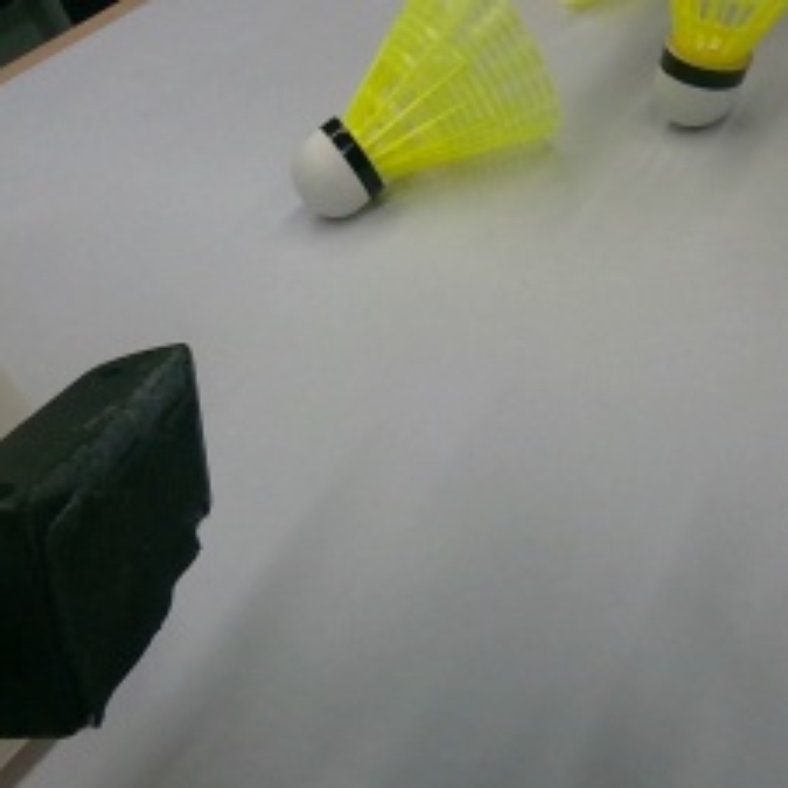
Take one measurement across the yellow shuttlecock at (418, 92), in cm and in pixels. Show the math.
Actual size: about 7.5 cm
Edge pixels: (312, 134), (534, 47)
Size in pixels = sqrt((534 - 312)^2 + (134 - 47)^2) = 238 px
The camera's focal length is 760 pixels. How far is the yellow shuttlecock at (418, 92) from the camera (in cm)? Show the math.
Depth = focal length * actual size / size in pixels = 760 * 7.5 / 238 = 23.9 cm
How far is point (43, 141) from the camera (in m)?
0.342
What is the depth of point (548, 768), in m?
0.124
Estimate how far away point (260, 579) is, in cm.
16.0
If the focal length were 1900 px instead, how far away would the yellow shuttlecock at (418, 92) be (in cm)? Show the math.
Depth = focal length * actual size / size in pixels = 1900 * 7.5 / 238 = 59.9 cm
